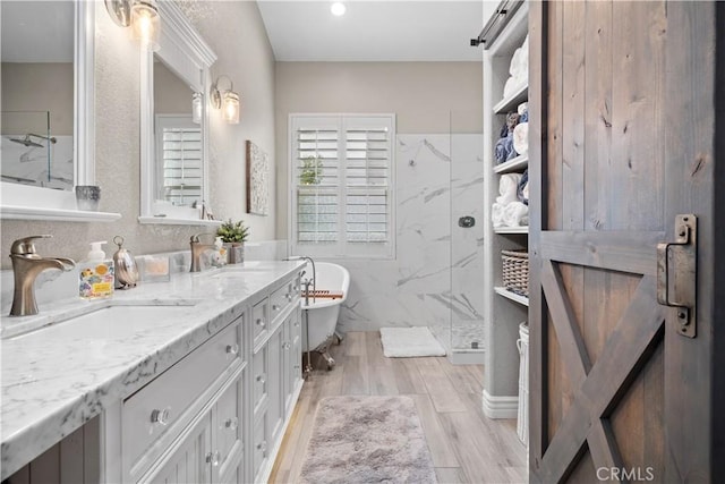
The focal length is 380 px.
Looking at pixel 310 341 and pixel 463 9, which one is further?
pixel 463 9

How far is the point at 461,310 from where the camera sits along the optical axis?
13.2 feet

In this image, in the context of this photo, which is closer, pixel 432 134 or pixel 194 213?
pixel 194 213

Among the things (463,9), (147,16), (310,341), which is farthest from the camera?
(463,9)

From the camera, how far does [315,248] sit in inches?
171

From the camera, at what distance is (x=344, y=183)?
170 inches

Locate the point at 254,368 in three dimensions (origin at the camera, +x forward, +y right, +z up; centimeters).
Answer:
(145, -42, -49)

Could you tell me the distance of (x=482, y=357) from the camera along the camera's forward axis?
3268mm

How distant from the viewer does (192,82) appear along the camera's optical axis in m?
2.16

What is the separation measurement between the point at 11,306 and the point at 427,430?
1.96 m

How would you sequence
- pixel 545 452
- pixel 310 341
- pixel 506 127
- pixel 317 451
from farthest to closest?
1. pixel 310 341
2. pixel 506 127
3. pixel 317 451
4. pixel 545 452

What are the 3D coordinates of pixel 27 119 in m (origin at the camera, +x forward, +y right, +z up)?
(1.06, -0.94, 0.34)

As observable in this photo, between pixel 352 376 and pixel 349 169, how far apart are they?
2.33m

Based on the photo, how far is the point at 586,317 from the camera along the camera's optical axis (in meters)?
1.10

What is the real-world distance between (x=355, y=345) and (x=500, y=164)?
2325 mm

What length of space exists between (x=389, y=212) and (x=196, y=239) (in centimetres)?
256

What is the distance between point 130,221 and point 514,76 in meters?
2.06

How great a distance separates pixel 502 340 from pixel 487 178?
100 centimetres

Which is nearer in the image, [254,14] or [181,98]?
[181,98]

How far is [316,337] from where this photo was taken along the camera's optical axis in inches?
121

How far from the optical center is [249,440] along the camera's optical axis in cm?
138

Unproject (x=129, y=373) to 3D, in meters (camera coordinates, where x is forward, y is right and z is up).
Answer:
(0.61, -0.37, -0.21)

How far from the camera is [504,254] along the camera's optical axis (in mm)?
2270
